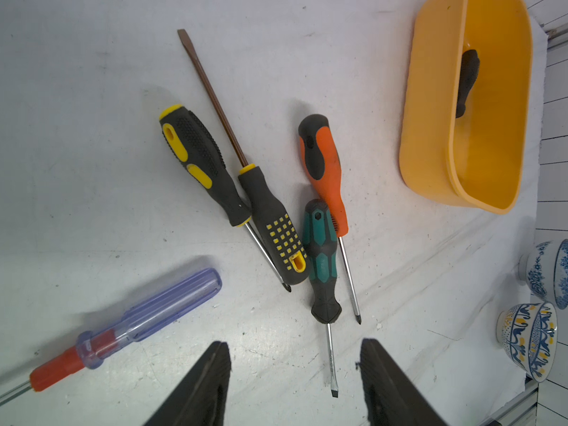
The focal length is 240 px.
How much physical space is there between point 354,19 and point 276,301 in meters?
0.268

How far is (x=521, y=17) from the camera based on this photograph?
285 millimetres

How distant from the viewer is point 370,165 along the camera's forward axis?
0.256 m

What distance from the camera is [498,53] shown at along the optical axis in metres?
0.317

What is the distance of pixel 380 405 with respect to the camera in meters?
0.072

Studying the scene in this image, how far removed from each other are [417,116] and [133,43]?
258 mm

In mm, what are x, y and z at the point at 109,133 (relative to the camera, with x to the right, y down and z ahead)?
(-107, -46, 147)

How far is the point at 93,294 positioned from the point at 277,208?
0.126 m

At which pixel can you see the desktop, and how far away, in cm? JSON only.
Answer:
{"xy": [47, 165], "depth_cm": 13.4}

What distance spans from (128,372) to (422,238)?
0.326 metres

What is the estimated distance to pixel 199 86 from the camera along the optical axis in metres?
0.171

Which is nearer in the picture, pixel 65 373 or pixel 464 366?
pixel 65 373

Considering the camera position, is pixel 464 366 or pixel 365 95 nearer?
pixel 365 95

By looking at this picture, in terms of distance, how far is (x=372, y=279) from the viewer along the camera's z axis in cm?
26.3

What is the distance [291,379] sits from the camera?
0.215m

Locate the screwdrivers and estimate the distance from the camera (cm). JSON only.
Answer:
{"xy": [201, 162], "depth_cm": 15.0}

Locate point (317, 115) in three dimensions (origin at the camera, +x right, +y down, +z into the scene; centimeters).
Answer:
(2.7, -7.3, 19.1)

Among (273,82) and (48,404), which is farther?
(273,82)

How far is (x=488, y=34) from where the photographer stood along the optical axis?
1.015 feet
